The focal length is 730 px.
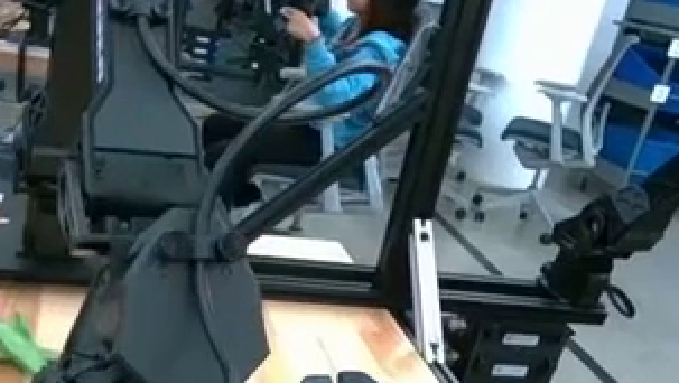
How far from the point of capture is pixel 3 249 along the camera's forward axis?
0.674m

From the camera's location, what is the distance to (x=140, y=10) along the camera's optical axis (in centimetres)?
39.6

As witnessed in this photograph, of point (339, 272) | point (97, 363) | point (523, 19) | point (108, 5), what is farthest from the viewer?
point (523, 19)

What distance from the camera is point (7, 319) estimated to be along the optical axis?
595 mm

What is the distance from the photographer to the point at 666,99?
4.478 meters

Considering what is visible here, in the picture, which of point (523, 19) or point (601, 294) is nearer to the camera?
point (601, 294)

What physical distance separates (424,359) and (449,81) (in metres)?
0.271

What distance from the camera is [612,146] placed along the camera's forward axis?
14.871ft

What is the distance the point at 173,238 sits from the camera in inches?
11.82

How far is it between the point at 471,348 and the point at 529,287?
0.373ft

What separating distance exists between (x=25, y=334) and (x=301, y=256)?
0.370 m

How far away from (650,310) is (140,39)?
11.586 feet

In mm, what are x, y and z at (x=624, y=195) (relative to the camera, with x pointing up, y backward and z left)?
(-8, -844, -316)

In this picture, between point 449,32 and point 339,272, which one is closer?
point 449,32

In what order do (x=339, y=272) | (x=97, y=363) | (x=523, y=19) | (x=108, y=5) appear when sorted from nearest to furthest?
(x=97, y=363) → (x=108, y=5) → (x=339, y=272) → (x=523, y=19)

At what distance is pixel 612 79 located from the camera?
14.437 ft

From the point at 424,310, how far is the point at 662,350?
8.846ft

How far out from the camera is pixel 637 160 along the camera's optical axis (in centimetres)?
454.0

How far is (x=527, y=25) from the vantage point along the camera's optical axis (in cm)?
432.1

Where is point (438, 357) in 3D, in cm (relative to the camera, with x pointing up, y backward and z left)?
(-16.3, -70.7, -9.6)

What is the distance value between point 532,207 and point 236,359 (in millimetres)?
3871

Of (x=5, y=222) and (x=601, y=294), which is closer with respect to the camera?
(x=5, y=222)

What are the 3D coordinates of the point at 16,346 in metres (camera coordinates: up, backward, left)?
(-0.120, -0.538, 0.253)
